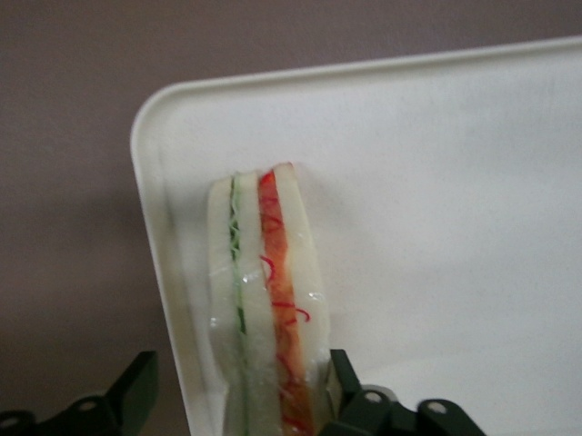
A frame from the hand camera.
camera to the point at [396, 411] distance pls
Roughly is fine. Estimated at 11 cm.
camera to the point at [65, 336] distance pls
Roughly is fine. Estimated at 23 cm.
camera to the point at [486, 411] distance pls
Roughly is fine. Estimated at 24 cm.
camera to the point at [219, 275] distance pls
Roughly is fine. Estimated at 17 cm.
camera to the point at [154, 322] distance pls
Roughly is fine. Estimated at 22 cm.
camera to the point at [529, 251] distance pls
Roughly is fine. Estimated at 21 cm.
